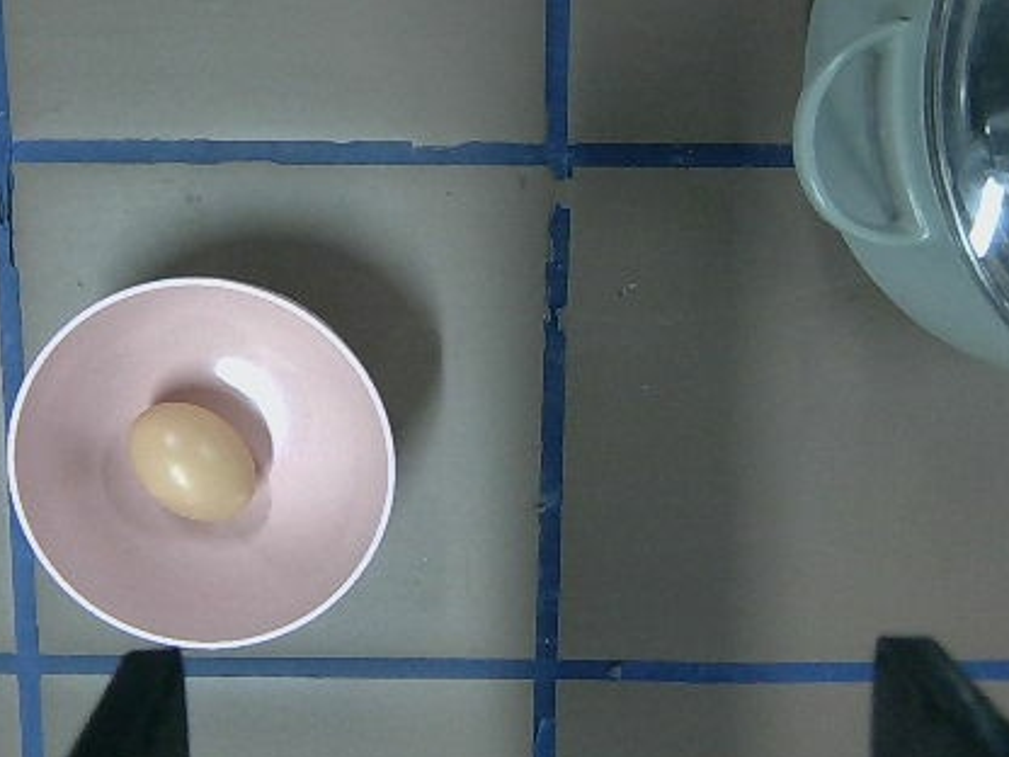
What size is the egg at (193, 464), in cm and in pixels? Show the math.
Real size ≈ 5.9 cm
Edge pixels: (142, 413), (240, 510)
Size in the image = √((240 - 142)² + (510 - 413)²) = 138 px
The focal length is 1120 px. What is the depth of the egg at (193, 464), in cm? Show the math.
Distance from the camera = focal length · real size / size in the image = 1120 · 5.9 / 138 = 47.9 cm
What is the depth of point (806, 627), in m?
0.513
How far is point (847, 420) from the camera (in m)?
0.497
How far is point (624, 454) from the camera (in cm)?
50.1
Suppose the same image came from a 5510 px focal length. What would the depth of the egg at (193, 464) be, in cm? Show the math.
Distance from the camera = focal length · real size / size in the image = 5510 · 5.9 / 138 = 235.6 cm
